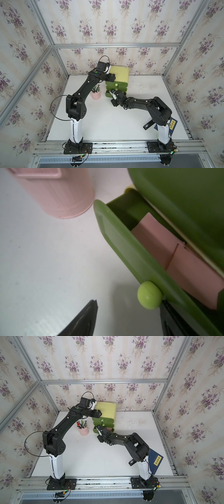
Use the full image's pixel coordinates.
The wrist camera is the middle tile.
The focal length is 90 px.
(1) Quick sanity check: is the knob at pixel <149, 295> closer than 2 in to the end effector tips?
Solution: Yes.
